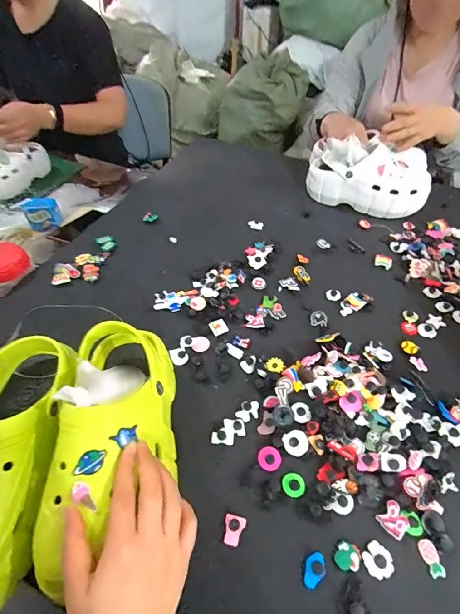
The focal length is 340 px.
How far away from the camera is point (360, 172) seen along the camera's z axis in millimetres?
702

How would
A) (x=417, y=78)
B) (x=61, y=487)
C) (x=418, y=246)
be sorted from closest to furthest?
(x=61, y=487), (x=418, y=246), (x=417, y=78)

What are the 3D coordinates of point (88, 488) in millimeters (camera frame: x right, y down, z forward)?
(-124, 159, 294)

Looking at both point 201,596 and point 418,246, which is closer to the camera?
point 201,596

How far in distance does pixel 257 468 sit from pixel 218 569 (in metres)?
0.102

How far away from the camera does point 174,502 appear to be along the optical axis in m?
0.305

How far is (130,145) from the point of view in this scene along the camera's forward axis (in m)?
1.307

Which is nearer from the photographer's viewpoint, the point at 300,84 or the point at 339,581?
the point at 339,581

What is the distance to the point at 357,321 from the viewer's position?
0.542 metres

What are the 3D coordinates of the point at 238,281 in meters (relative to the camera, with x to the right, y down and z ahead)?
(0.016, -0.045, 0.596)

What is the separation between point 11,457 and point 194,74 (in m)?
2.590

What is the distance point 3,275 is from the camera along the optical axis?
58.4 cm

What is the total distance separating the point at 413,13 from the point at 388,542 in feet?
3.546

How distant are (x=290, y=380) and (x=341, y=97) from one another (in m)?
0.867

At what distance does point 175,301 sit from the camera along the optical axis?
0.558m

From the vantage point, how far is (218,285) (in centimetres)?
58.4

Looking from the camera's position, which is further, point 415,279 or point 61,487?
point 415,279

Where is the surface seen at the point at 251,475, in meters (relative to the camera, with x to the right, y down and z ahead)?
(0.025, 0.192, 0.386)

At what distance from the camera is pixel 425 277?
0.601 m

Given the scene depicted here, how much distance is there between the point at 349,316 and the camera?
550 mm

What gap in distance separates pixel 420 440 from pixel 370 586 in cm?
16.7

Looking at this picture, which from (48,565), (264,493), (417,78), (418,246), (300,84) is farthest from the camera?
(300,84)

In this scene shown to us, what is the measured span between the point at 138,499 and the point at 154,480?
0.069 feet
